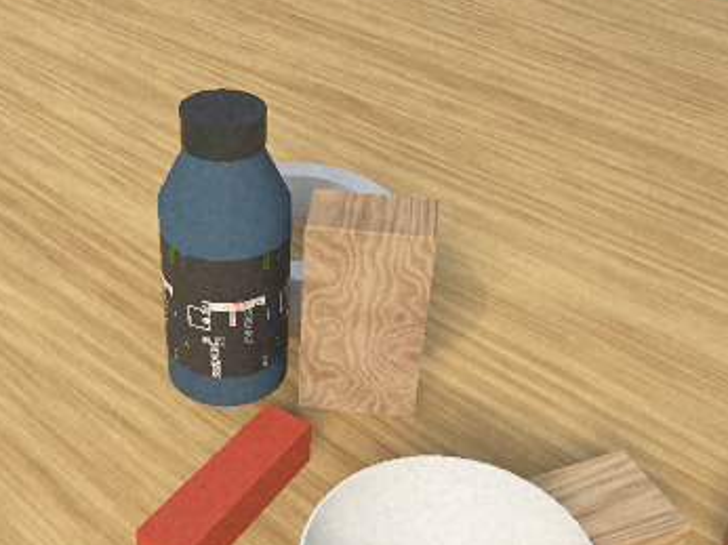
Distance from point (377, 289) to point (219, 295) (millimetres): 57
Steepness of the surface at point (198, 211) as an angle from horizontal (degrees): 64
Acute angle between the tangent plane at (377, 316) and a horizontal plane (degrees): 90
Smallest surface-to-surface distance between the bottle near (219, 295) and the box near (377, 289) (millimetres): 7
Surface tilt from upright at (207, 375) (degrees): 1
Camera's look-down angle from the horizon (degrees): 34
